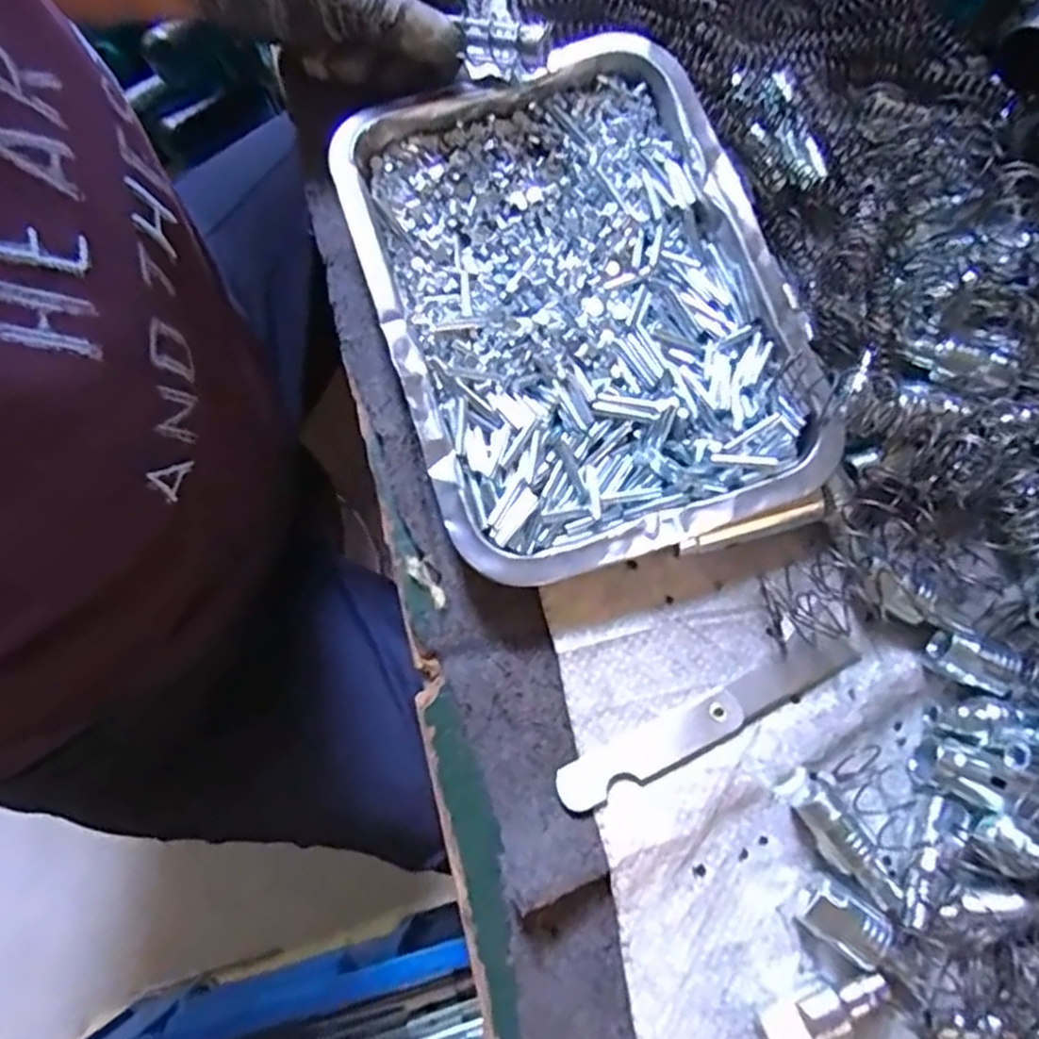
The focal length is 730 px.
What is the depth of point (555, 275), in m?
0.339
